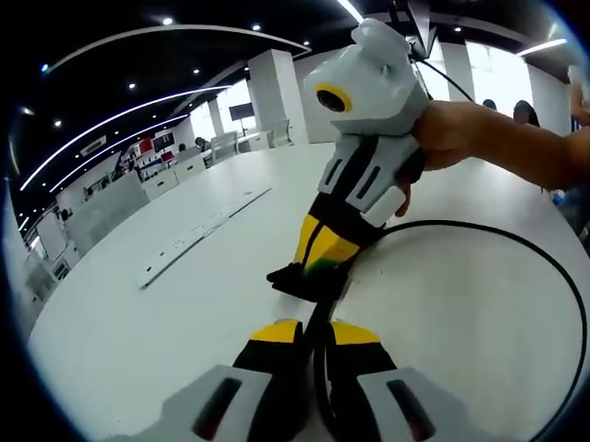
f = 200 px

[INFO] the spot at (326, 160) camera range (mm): 480
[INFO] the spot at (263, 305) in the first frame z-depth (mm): 150
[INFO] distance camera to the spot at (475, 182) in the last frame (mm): 238
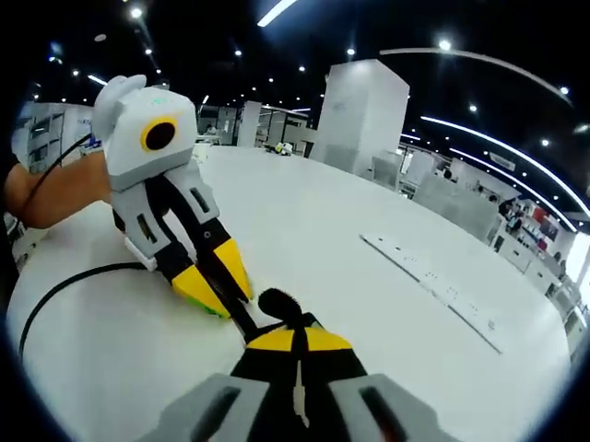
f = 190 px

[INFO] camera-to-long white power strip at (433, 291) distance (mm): 198
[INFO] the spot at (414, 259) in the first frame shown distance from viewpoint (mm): 151
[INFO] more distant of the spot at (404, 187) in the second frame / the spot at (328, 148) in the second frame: spot at (328, 148) in the second frame
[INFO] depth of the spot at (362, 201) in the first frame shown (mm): 129
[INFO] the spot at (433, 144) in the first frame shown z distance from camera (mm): 118
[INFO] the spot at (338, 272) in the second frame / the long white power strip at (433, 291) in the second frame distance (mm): 137
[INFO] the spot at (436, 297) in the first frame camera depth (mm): 112
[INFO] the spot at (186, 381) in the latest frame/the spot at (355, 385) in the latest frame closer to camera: spot at (355, 385) in the latest frame
